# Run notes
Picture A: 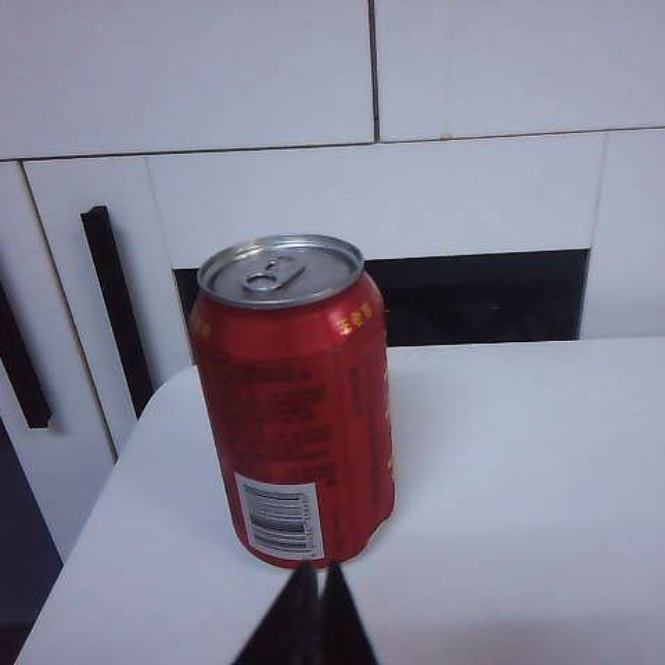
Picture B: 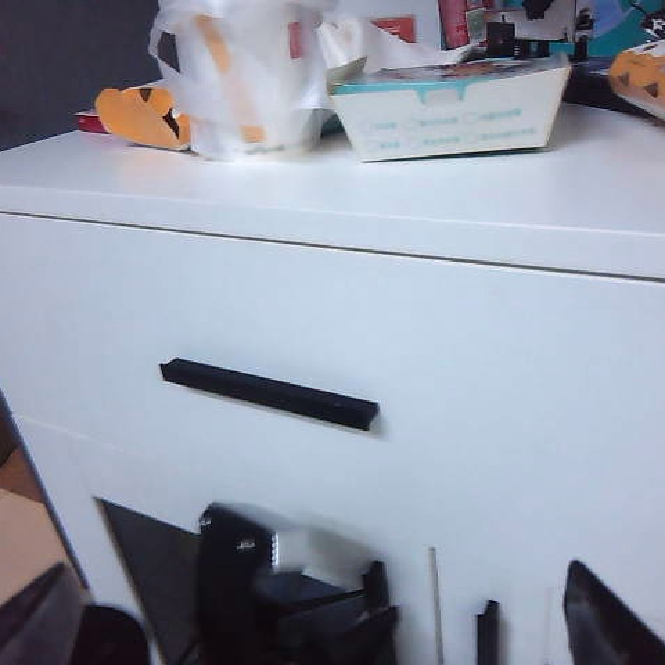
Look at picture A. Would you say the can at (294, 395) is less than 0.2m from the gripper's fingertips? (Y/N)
Y.
